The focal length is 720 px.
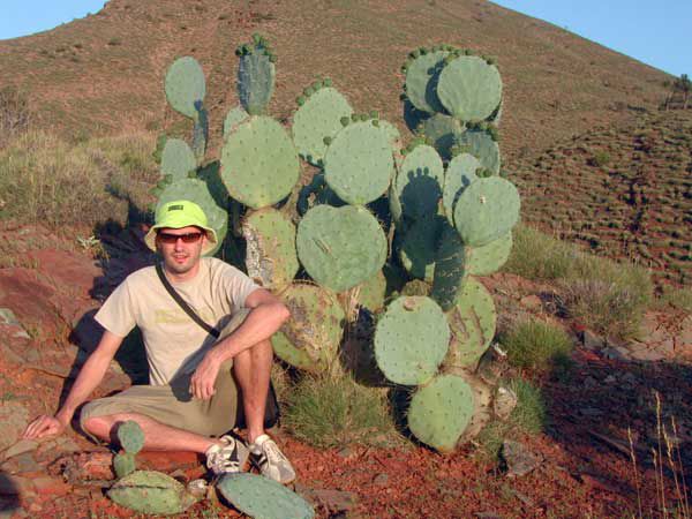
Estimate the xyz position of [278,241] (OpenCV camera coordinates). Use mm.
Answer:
(-418, -111, 4473)

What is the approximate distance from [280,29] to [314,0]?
544 cm

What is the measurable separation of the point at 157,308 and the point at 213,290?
11.5 inches

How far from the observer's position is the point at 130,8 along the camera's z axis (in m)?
42.7

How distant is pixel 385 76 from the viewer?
33.1 meters

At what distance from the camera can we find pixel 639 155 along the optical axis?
16.1 m

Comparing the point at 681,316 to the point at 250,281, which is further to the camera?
the point at 681,316

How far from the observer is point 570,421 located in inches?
183

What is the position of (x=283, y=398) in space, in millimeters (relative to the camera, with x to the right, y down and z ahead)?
(-370, 819, 4250)

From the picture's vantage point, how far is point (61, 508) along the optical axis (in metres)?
3.07

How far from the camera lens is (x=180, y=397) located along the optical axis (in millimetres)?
3625

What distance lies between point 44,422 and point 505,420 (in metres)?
2.49

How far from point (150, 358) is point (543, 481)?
215 cm

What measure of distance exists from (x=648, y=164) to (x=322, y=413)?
44.8ft

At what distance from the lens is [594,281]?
714 cm

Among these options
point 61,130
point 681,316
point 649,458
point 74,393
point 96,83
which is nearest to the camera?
point 74,393

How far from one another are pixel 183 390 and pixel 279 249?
1.16 meters

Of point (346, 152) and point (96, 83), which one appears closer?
point (346, 152)

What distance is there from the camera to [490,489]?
3.63m

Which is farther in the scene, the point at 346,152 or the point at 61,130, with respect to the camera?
the point at 61,130

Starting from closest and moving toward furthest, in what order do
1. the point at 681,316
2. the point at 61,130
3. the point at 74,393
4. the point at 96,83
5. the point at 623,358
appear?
the point at 74,393 → the point at 623,358 → the point at 681,316 → the point at 61,130 → the point at 96,83

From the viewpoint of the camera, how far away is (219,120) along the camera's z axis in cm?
2516

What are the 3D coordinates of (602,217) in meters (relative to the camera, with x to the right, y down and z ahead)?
(4.89, -0.80, 13.74)
